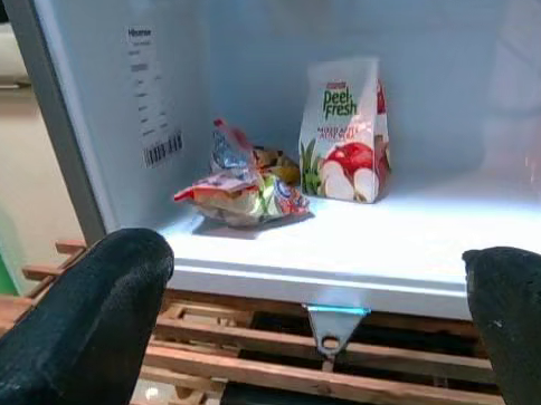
Query: In terms of depth, which comes first from the camera: the spot at pixel (273, 319) or the spot at pixel (296, 184)?
Result: spot at pixel (273, 319)
Query: What's the depth of the spot at pixel (421, 391) in this frame (cm)? No need to be exact.
Result: 26
Query: How far is the spot at pixel (296, 184) away from the spot at pixel (363, 194) (cm)? No need to be exact.
Result: 6
Query: Checking: how far is the spot at pixel (150, 15) from my camera right now (cm)? No need to be exact.
Result: 38
Query: What depth would a depth sensor at the camera report for the spot at pixel (364, 94) (cm)? No need to be exact.
Result: 37
Query: Compute the depth of the spot at pixel (363, 194) in camera coordinates. Answer in cm. No need to be exact.
Result: 38
Query: Roughly how far is the spot at pixel (150, 15) from the spot at pixel (364, 94) in the actual scene (cm)? No need to be exact.
Result: 19
